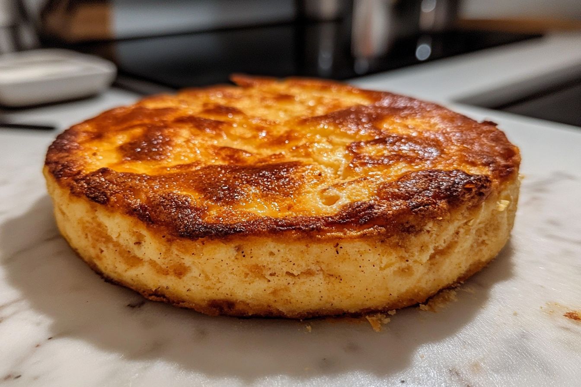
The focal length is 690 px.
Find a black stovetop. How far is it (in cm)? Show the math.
Position in the image: (280, 52)
Opposite edges: (81, 49), (538, 35)
Size in pixels = √((538 − 81)² + (49 − 35)²) = 457 px
Actual size ≈ 48.0 cm
Distance from the camera = focal length × actual size ÷ size in pixels = 690 × 48.0 ÷ 457 = 72.5 cm
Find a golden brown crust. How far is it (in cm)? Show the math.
Position in the image: (282, 159)
Opposite edges: (45, 162), (519, 159)
Size in pixels = √((519 − 45)² + (162 − 159)²) = 474 px
Actual size ≈ 20.8 cm
Distance from the camera = focal length × actual size ÷ size in pixels = 690 × 20.8 ÷ 474 = 30.3 cm
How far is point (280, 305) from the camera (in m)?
0.271
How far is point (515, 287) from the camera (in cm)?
29.2
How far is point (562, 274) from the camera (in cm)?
30.0
